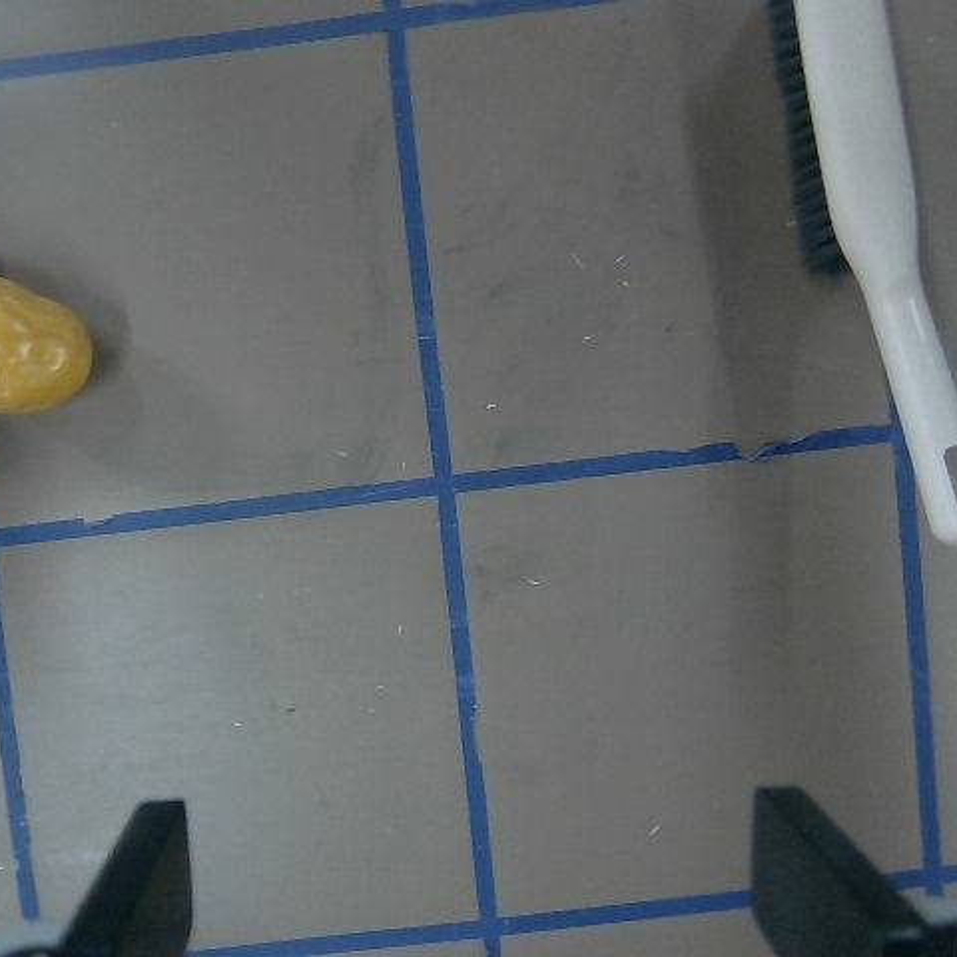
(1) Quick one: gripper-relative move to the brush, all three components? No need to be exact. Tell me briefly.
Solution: It's 18 centimetres to the right, 23 centimetres up and 28 centimetres forward.
